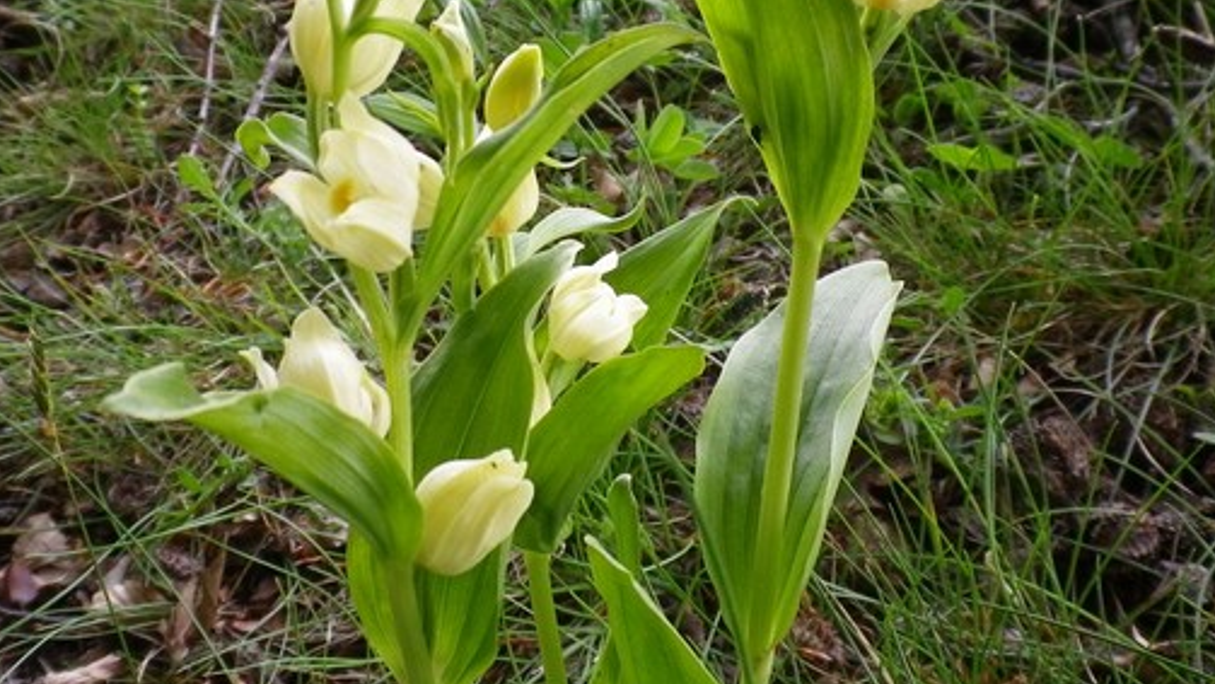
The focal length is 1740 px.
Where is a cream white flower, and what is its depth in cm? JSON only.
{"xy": [363, 189], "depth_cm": 28.0}
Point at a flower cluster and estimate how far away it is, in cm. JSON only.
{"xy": [358, 56], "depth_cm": 29.9}
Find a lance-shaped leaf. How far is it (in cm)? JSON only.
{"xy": [776, 15], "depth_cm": 30.6}
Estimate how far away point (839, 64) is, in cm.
30.7
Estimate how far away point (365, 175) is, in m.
0.28
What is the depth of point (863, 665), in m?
0.44
